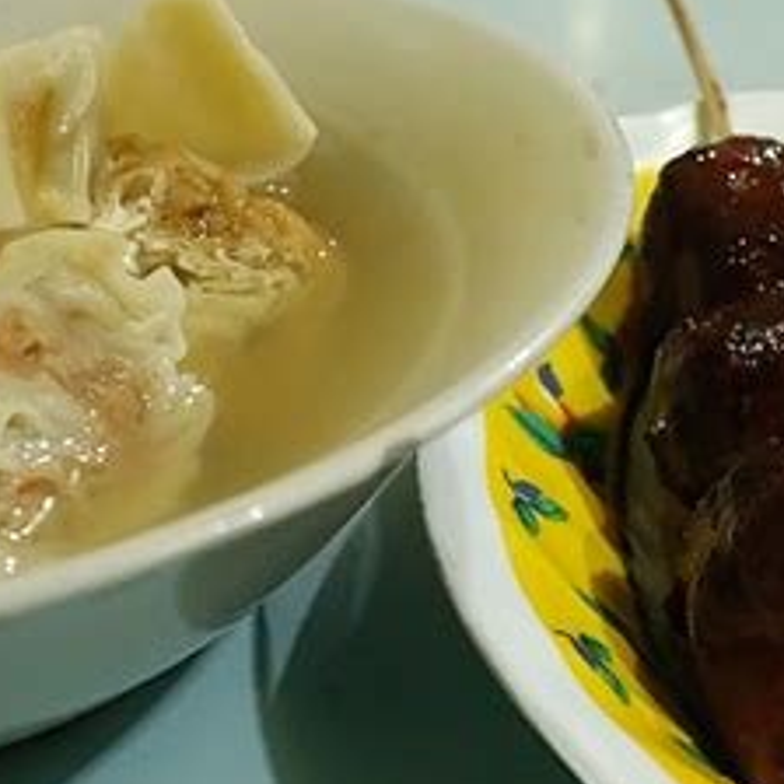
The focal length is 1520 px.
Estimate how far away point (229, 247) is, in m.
0.236
